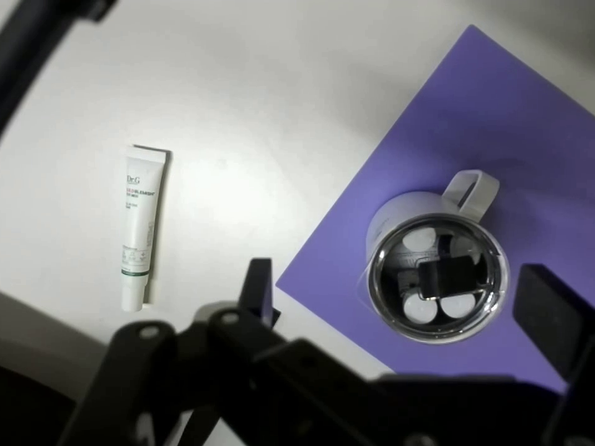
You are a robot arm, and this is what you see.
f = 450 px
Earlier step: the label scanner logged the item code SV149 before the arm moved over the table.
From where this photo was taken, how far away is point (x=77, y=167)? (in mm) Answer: 401
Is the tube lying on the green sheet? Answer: No, the sheet is purple, and the tube is lying on the white surface beside it.
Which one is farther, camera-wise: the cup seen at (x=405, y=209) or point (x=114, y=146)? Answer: point (x=114, y=146)
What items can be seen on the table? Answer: There is a small tube, a mug with a clear lid and a purple sheet, with parts of the black gripper in front.
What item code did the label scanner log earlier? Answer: SV149
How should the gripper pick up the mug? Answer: Grip it gently by the handle or around its sides, keeping it upright so nothing inside spills.
